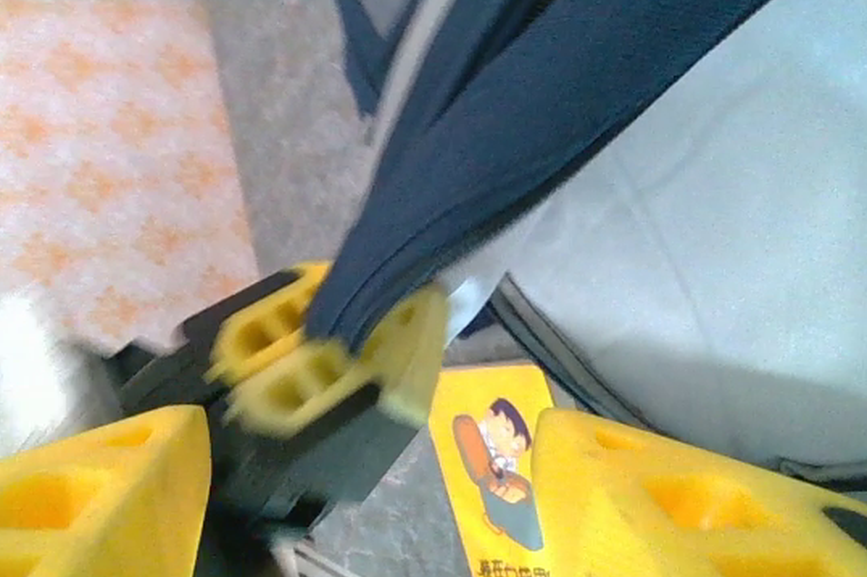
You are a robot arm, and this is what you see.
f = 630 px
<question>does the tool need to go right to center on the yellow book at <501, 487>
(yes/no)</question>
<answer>Yes</answer>
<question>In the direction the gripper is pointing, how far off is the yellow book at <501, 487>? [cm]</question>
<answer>Approximately 24.5cm</answer>
